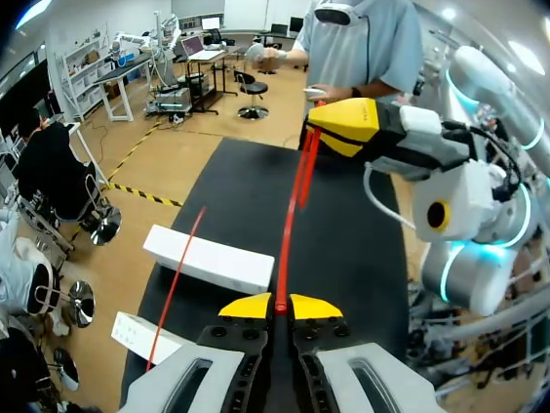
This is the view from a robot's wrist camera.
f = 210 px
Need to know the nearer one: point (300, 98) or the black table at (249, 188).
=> the black table at (249, 188)
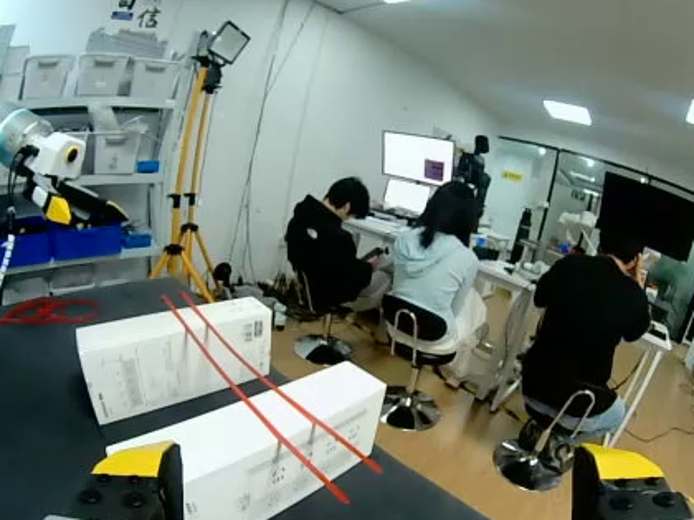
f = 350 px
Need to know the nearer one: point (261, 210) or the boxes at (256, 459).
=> the boxes at (256, 459)
